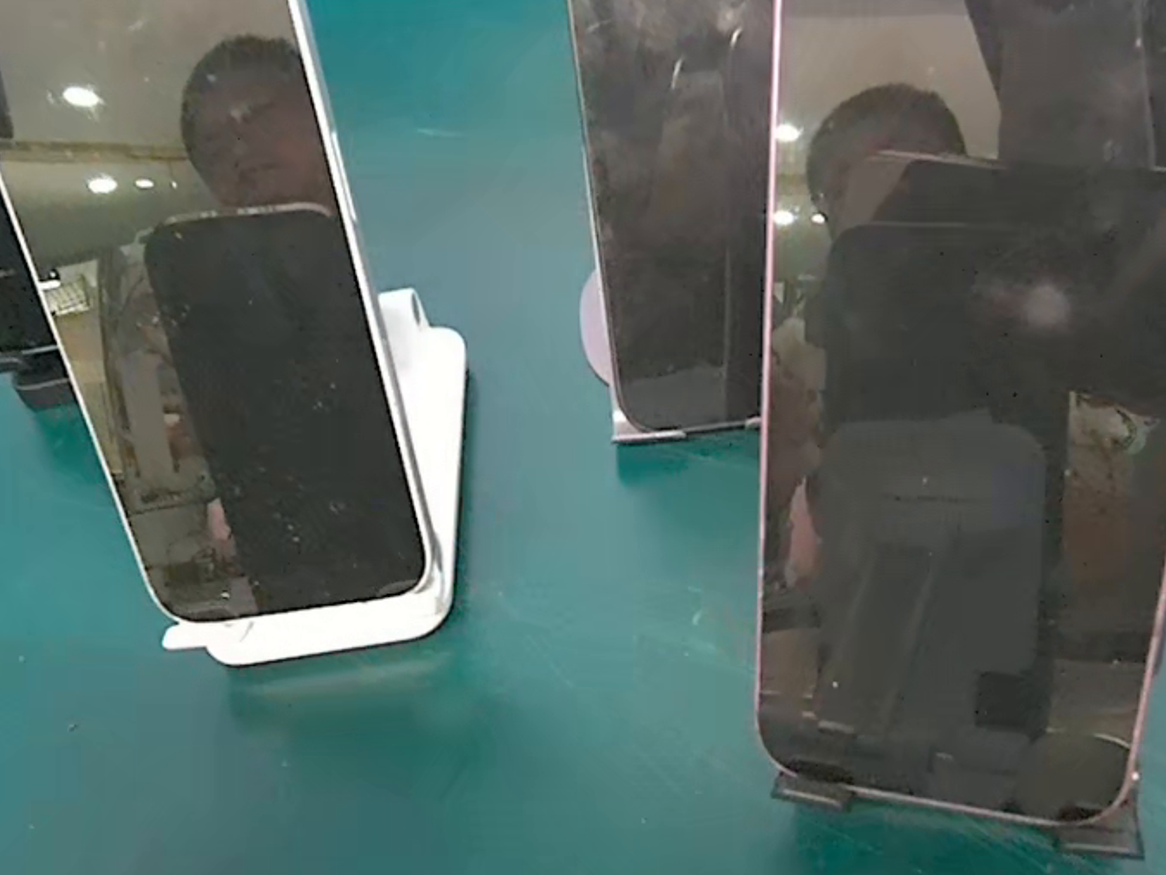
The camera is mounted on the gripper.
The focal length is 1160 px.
In a per-half count of items, which half's total, right or left, does the dark phone at 271,335 not add to?
A. left
B. right
B. right
Placing a thin print of this photo face up on a lightbox and looking down, which side would the dark phone at 271,335 appear on: right or left?
A. left
B. right
A. left
